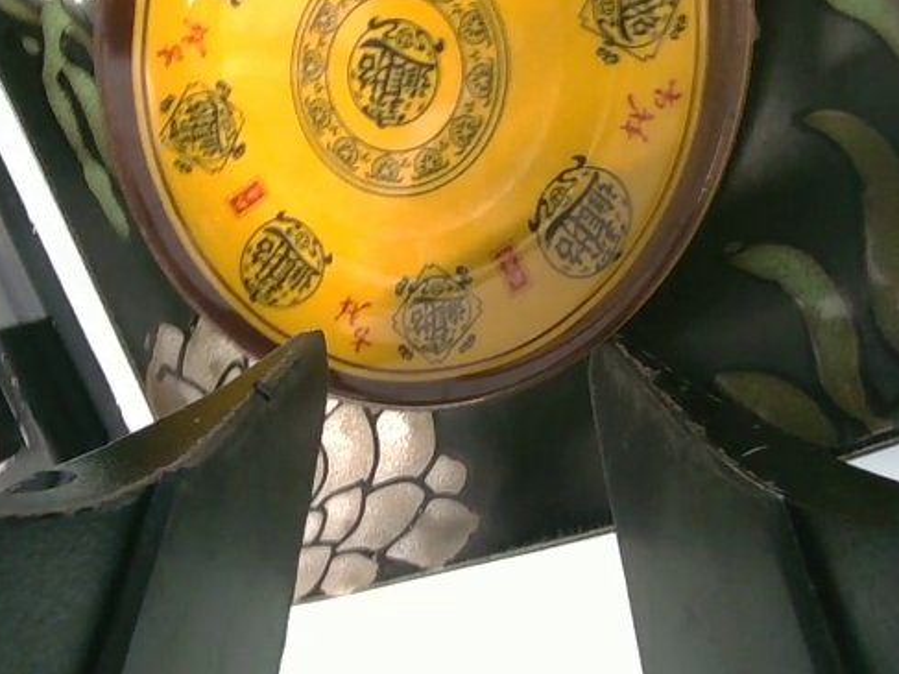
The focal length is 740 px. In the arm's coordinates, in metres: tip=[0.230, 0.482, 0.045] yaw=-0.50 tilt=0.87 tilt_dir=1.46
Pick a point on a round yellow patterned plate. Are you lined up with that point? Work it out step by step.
Round yellow patterned plate: at (425, 63)
Spot straight below the gripper: (463, 321)
Offset right in the image ≈ -0.007 m
Offset up in the image ≈ 0.053 m
Image right, in the arm's axes = (cos(yaw), sin(yaw)) = (cos(-0.50), sin(-0.50)) = (0.878, -0.479)
Image up, in the arm's axes = (-sin(yaw), cos(yaw)) = (0.479, 0.878)
Move = offset right × image right + offset up × image up = -0.007 × (0.878, -0.479) + 0.053 × (0.479, 0.878) = (0.019, 0.050) m
Target = tip + move = (0.230, 0.482) + (0.019, 0.050) = (0.249, 0.532) m
Distance to move = √(0.019² + 0.050²) = 0.053 m
Lined up (within 0.02 m)? 0.053 ≥ 0.02, so no
